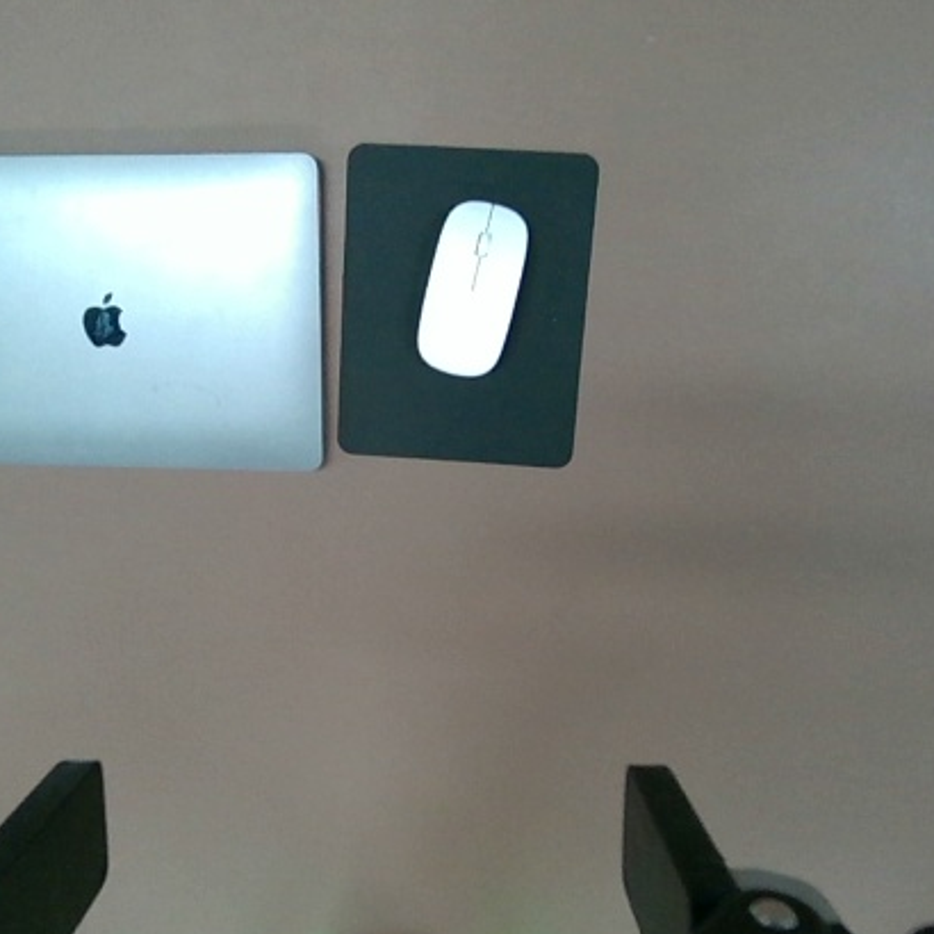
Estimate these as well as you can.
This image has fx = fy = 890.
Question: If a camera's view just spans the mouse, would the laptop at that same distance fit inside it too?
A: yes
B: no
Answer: B

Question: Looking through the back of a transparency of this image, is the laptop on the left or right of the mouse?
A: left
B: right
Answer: B

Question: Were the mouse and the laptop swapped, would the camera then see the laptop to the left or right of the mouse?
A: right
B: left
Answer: A

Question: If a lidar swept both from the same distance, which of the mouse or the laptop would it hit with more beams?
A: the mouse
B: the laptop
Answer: B

